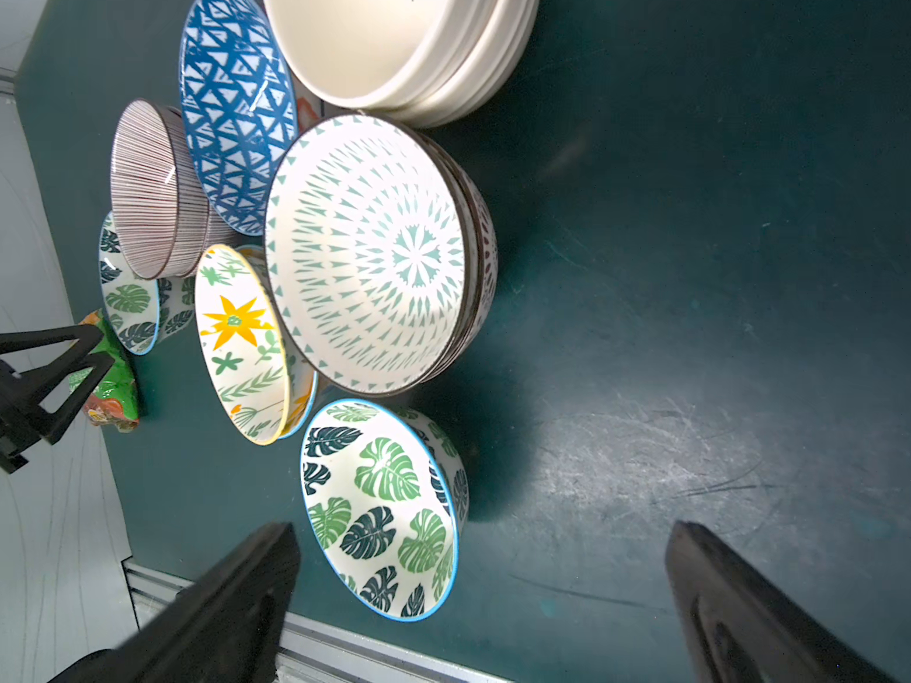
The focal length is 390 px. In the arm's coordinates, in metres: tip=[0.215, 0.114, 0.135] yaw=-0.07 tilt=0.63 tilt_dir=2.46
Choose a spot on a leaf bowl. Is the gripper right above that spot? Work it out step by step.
Leaf bowl: at (385, 484)
Going straight down, the gripper lands at: (599, 403)
Error right in the picture ≈ -0.131 m
Error up in the picture ≈ -0.069 m
Picture right, in the arm's axes = (cos(yaw), sin(yaw)) = (cos(-0.07), sin(-0.07)) = (0.998, -0.070)
Picture up, in the arm's axes = (-sin(yaw), cos(yaw)) = (0.070, 0.998)
Move = error right · picture right + error up · picture up = -0.131 · (0.998, -0.070) + (-0.069) · (0.070, 0.998) = (-0.136, -0.060) m
New position = tip + move = (0.215, 0.114) + (-0.136, -0.060) = (0.079, 0.054) m
Distance to move = √((-0.136)² + (-0.060)²) = 0.149 m
Lined up (within 0.02 m)? 0.149 ≥ 0.02, so no
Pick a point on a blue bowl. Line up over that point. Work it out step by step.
Blue bowl: at (233, 76)
Going straight down, the gripper lands at: (599, 403)
Error right in the picture ≈ -0.220 m
Error up in the picture ≈ 0.178 m
Picture right, in the arm's axes = (cos(yaw), sin(yaw)) = (cos(-0.07), sin(-0.07)) = (0.998, -0.070)
Picture up, in the arm's axes = (-sin(yaw), cos(yaw)) = (0.070, 0.998)
Move = error right · picture right + error up · picture up = -0.220 · (0.998, -0.070) + 0.178 · (0.070, 0.998) = (-0.207, 0.193) m
New position = tip + move = (0.215, 0.114) + (-0.207, 0.193) = (0.008, 0.307) m
Distance to move = √((-0.207)² + 0.193²) = 0.283 m
Lined up already (within 0.02 m)? 0.283 ≥ 0.02, so no
